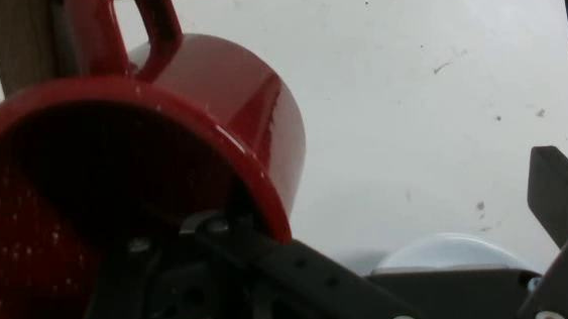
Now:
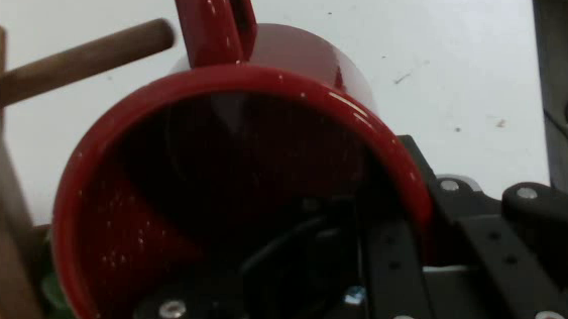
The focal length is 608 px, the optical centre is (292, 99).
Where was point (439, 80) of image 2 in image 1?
[477, 69]
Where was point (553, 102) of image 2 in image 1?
out of view
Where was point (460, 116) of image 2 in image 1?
[500, 105]
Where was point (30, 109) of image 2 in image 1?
hidden
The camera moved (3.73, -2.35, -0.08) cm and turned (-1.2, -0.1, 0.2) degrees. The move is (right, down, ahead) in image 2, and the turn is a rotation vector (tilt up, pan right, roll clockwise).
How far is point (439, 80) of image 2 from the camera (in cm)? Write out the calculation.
Same point in image 1: (477, 69)
Lens distortion: small
Corrected for the turn = (477, 69) rotated by (1.2, 0.1, -0.2) degrees = (478, 56)
Disparity in x = 478 - 439 = 39 px
Pixels from centre = 478 - 292 = 186 px
Depth = (focal length * move right - pixels from centre * move ahead) / disparity = (608 * 3.73 - 186 * (-0.08)) / 39 = (2267.84 - (-14.88)) / 39 = 2282.72 / 39 = 58.5 cm
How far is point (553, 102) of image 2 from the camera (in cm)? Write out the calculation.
Same point in image 1: out of view, so can't triangulate
Depth by eye: about 135.6 cm
